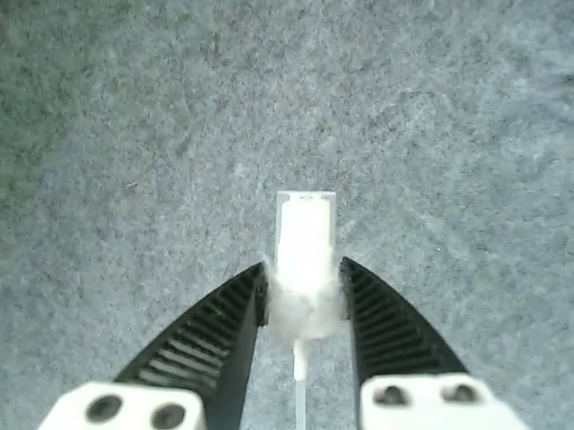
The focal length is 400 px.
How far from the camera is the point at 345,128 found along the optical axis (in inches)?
7.84

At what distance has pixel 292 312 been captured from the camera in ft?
0.393

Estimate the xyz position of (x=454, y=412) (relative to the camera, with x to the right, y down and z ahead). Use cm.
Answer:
(2.9, 3.4, 7.0)

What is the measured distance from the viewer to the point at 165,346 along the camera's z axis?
0.308 feet

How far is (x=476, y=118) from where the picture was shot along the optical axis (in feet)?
0.618

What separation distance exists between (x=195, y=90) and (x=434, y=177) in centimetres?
12.7

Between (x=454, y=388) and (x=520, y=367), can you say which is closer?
(x=454, y=388)

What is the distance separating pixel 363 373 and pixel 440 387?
0.61 inches

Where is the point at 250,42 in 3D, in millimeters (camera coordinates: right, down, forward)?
(-18, -83, 194)

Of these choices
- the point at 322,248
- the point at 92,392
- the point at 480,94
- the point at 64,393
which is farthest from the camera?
the point at 64,393

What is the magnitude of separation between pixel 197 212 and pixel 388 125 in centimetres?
11.2

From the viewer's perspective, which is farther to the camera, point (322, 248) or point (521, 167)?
point (521, 167)

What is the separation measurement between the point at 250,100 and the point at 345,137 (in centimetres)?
5.1

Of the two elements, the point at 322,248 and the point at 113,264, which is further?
the point at 113,264

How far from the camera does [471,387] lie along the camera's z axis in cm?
7.6

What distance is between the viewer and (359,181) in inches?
8.10

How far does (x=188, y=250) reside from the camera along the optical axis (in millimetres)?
234

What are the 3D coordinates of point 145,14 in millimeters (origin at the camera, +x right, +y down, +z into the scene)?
(-69, -98, 198)

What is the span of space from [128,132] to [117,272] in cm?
8.6

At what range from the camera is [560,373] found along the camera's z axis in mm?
220

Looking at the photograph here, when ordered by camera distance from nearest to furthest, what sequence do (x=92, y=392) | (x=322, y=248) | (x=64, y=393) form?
(x=92, y=392)
(x=322, y=248)
(x=64, y=393)

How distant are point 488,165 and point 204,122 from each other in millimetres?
142

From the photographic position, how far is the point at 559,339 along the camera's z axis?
21.4 cm
